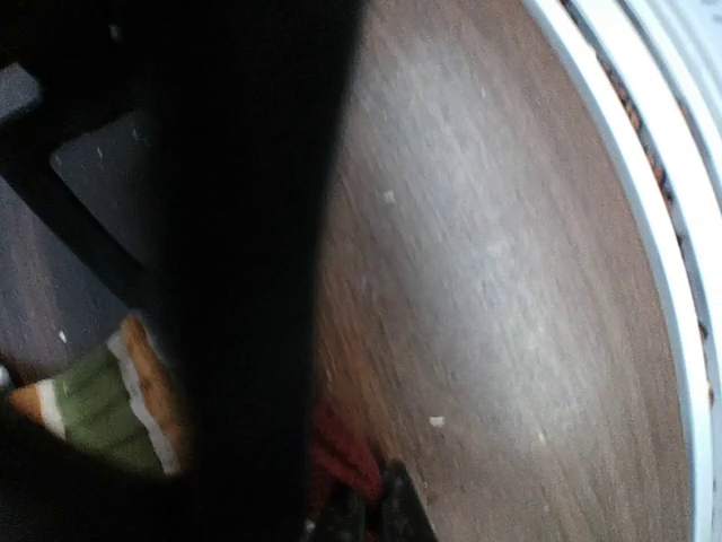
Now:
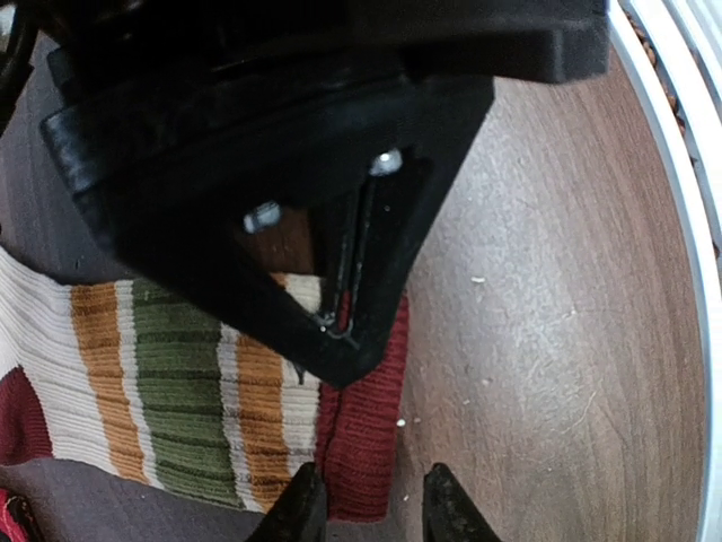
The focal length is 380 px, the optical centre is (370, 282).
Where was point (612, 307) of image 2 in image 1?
[583, 423]
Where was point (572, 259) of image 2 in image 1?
[539, 383]
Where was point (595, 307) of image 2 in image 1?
[564, 427]
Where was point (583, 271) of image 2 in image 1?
[551, 393]
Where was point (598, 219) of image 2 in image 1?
[569, 336]
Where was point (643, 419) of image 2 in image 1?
[618, 515]
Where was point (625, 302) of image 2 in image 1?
[598, 415]
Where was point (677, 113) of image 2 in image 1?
[664, 187]
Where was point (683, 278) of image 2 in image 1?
[664, 376]
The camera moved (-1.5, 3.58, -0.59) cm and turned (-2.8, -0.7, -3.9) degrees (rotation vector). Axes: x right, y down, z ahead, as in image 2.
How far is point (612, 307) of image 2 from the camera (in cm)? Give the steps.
In image 1: (583, 423)
Lens distortion: too large to triangulate
Depth by eye: about 10.9 cm
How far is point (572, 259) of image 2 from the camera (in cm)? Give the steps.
In image 1: (539, 383)
Lens distortion: too large to triangulate
Depth by eye: about 10.9 cm
